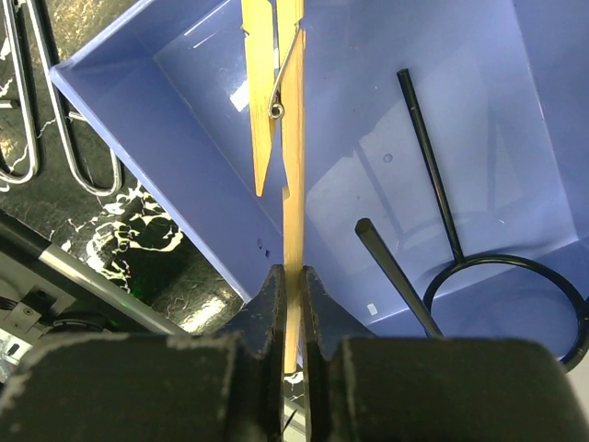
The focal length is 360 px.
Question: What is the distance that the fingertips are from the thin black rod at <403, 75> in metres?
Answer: I'd put it at 0.111 metres.

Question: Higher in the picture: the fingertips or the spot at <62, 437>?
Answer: In the picture, the fingertips appear higher than the spot at <62, 437>.

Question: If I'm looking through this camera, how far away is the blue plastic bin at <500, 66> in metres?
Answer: I'd say 0.176 metres.

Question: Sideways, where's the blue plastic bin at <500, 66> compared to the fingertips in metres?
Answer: 0.102 metres to the right, roughly.

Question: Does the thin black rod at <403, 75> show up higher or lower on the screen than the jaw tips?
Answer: The thin black rod at <403, 75> is higher in the photo.

